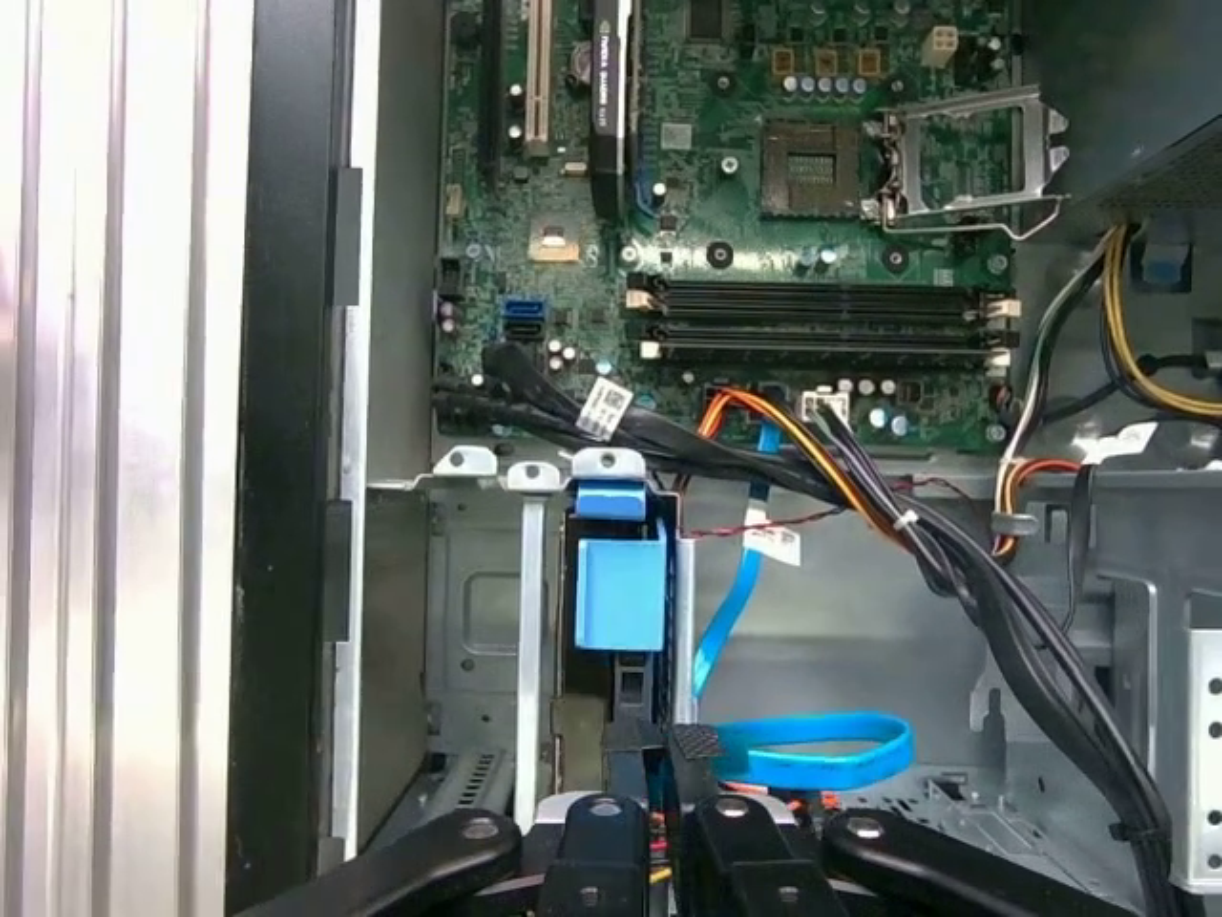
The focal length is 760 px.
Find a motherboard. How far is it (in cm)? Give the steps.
Location: (673, 220)
Endpoints: (441, 214), (995, 226)
Span in pixels = √((995 − 441)² + (226 − 214)²) = 554 px
True span ≈ 22.8 cm
Depth = focal length × true span / span in pixels = 760 × 22.8 / 554 = 31.3 cm
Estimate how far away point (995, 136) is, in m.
0.320
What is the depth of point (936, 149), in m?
0.320
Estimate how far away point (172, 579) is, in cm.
34.3
